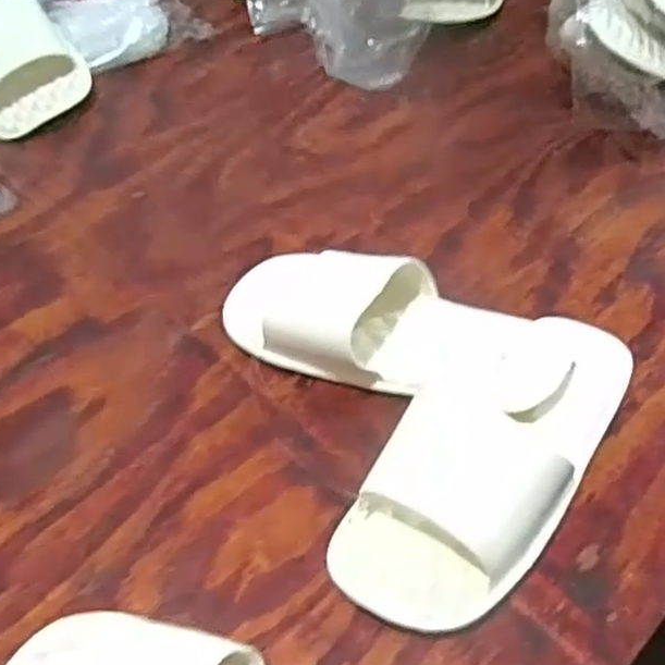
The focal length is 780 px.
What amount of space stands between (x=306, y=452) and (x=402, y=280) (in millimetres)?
142

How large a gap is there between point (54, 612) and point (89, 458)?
97mm

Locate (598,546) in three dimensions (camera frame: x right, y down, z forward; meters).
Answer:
(0.147, 0.118, 0.416)

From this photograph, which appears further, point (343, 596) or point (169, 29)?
point (169, 29)

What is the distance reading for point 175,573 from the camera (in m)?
0.44

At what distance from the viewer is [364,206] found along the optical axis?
631 mm

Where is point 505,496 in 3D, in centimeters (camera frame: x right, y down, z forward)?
(9.2, 8.6, 40.2)

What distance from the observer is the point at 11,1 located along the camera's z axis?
0.77 metres

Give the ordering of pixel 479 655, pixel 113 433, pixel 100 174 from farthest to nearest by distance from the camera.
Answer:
pixel 100 174, pixel 113 433, pixel 479 655

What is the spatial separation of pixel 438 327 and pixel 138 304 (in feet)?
0.74

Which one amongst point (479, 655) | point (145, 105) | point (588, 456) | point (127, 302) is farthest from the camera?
point (145, 105)

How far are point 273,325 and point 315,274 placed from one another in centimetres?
4.7

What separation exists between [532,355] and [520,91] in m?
0.33

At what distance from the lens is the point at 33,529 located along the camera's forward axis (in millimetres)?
475

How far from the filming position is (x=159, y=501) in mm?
475

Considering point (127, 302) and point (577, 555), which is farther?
point (127, 302)

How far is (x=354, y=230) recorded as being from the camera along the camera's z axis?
61.1 centimetres

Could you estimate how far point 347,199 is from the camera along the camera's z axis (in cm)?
63.7

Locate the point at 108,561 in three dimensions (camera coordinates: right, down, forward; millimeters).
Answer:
(-126, 130, 456)

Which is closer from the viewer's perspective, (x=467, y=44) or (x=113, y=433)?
(x=113, y=433)

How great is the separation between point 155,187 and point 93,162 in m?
0.08

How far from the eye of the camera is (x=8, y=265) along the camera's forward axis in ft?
2.08

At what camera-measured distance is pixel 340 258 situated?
54.1 centimetres
